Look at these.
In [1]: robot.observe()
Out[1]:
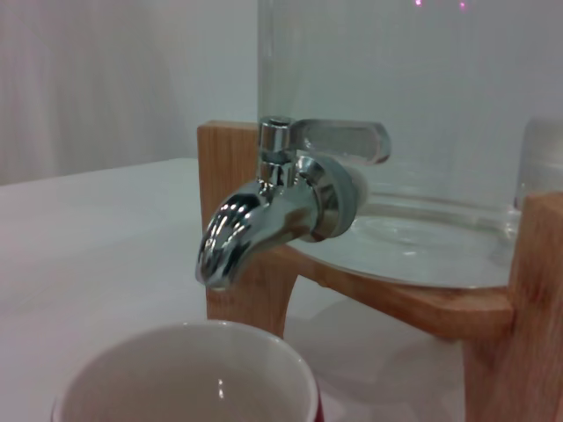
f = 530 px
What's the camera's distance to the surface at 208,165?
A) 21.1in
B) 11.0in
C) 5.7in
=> B) 11.0in
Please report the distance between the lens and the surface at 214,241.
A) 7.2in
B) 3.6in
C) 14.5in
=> A) 7.2in
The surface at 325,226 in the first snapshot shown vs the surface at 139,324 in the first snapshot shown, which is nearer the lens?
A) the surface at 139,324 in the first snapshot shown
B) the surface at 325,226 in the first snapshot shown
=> B) the surface at 325,226 in the first snapshot shown
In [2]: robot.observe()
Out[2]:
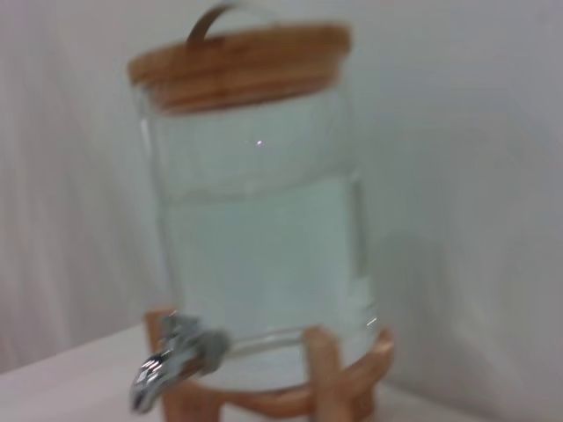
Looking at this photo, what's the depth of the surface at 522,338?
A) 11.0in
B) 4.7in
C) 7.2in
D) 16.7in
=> D) 16.7in
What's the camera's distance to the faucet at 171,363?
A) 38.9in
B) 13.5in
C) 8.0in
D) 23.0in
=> B) 13.5in
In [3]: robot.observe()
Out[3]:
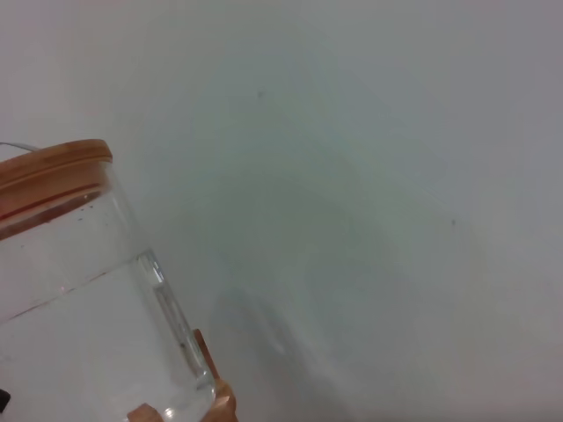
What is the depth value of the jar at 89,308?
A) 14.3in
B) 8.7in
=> A) 14.3in
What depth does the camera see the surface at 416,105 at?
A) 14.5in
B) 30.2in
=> A) 14.5in
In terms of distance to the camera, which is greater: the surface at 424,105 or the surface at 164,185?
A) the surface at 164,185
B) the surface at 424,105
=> A) the surface at 164,185
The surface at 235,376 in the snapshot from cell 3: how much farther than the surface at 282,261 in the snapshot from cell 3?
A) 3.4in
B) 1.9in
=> A) 3.4in
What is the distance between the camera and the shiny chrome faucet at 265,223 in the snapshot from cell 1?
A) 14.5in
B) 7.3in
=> B) 7.3in
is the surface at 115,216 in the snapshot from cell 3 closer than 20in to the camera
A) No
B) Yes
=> B) Yes
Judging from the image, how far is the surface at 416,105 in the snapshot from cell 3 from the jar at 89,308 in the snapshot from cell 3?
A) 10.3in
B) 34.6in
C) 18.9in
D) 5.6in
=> A) 10.3in
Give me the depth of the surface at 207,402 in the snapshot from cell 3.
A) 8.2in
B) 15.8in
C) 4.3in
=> B) 15.8in
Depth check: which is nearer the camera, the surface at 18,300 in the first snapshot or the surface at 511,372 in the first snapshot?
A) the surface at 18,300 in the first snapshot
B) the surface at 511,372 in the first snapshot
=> B) the surface at 511,372 in the first snapshot
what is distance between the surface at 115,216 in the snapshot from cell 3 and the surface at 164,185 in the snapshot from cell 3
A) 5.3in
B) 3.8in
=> A) 5.3in
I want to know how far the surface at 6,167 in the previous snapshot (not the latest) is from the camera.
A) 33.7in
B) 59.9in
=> B) 59.9in
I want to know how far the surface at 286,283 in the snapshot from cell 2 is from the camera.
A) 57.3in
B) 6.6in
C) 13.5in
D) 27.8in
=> C) 13.5in
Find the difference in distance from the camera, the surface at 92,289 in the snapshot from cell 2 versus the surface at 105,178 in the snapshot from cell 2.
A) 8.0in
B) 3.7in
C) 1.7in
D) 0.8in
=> A) 8.0in
